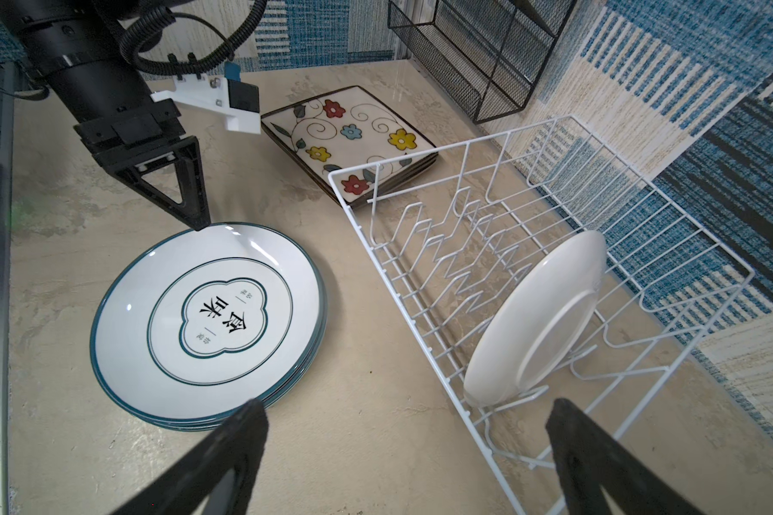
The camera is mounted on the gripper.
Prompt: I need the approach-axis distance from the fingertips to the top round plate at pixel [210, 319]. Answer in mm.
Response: around 192mm

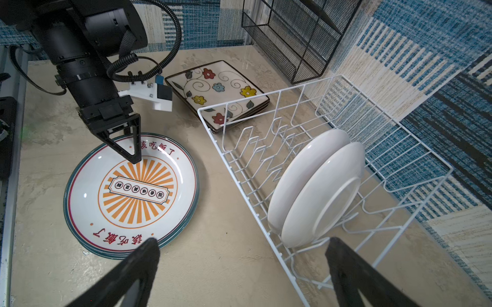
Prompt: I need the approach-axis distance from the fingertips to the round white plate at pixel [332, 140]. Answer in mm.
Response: around 166mm

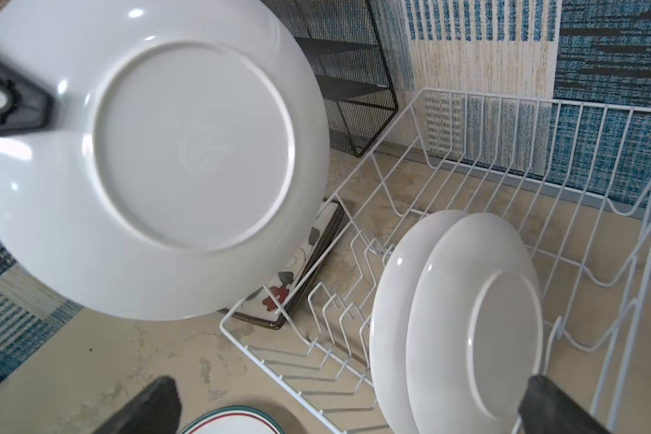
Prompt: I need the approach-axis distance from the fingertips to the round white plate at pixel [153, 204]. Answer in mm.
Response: around 108mm

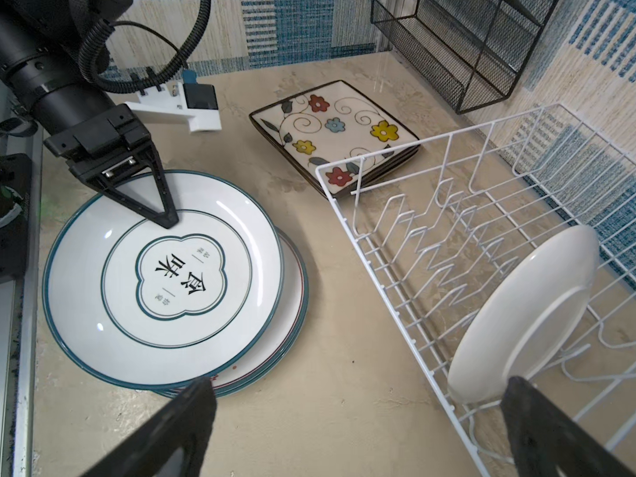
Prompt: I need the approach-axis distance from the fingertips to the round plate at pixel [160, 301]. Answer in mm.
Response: around 178mm

